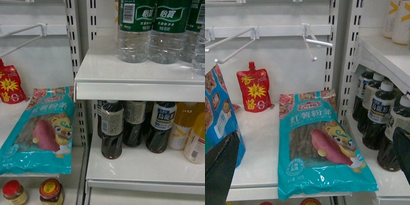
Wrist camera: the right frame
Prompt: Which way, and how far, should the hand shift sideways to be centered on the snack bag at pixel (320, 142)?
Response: 48mm right

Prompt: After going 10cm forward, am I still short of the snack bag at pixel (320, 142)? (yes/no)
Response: Yes

